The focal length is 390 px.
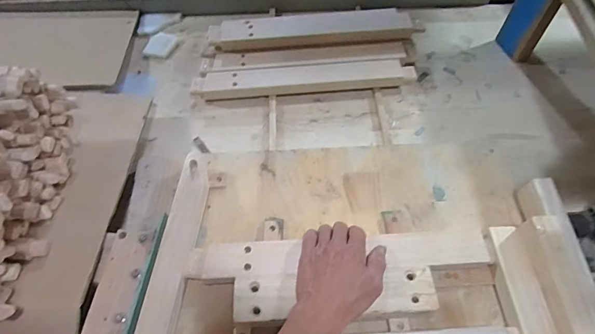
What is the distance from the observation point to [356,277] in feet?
1.517

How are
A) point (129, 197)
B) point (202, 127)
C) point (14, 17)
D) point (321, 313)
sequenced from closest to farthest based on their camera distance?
point (321, 313) → point (129, 197) → point (202, 127) → point (14, 17)

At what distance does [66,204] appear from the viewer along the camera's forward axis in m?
0.557

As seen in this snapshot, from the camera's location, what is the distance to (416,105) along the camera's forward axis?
0.755 meters

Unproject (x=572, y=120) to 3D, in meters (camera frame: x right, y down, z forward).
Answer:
(0.503, -0.085, 0.715)

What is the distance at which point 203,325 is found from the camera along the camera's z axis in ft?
1.717

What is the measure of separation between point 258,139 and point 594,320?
543mm

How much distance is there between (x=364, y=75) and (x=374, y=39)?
0.084 m

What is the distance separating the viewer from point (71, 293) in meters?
0.471

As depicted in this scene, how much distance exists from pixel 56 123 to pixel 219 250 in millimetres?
305

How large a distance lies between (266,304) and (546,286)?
0.348 meters

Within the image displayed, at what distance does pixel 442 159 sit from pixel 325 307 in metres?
0.340

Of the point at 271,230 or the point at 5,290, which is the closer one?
the point at 5,290

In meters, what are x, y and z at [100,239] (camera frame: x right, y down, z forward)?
(-0.260, 0.096, 0.516)

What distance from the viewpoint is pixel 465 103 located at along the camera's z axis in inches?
29.82

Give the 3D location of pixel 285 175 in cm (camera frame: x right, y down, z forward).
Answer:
(-1.9, 1.4, 63.5)

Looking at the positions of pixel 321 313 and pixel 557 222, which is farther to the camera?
pixel 557 222

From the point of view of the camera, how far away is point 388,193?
24.51 inches

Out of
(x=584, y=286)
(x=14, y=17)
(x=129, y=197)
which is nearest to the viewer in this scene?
(x=584, y=286)

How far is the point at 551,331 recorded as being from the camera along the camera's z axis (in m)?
0.469

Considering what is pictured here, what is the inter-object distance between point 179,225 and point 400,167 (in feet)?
1.173

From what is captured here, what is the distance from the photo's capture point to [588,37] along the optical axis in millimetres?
578

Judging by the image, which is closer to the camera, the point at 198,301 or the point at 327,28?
the point at 198,301
